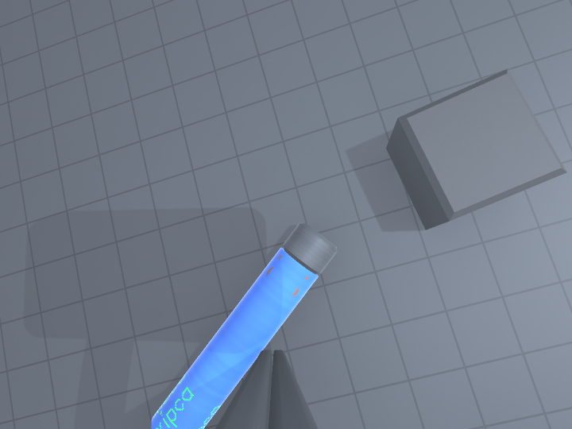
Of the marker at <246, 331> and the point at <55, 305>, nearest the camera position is the marker at <246, 331>.
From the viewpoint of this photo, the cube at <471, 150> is 8.7cm away.
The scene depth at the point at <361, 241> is 11.6cm.
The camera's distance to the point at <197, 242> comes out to 12.5cm.
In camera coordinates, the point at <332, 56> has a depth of 12.6cm.
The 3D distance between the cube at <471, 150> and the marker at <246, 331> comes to 7.5cm.
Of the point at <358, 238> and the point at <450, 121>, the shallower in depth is the point at <450, 121>.
